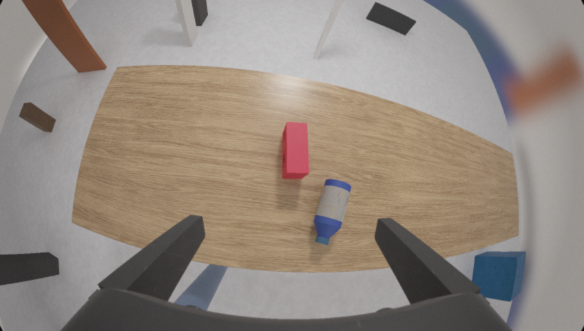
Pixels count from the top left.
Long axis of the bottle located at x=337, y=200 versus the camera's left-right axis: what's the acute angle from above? 72°
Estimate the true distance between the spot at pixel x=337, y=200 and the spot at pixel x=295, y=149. 13.5 cm
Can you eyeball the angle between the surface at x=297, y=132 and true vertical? 90°
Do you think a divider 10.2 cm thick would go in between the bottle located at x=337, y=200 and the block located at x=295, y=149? nope
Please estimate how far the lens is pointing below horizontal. 73°
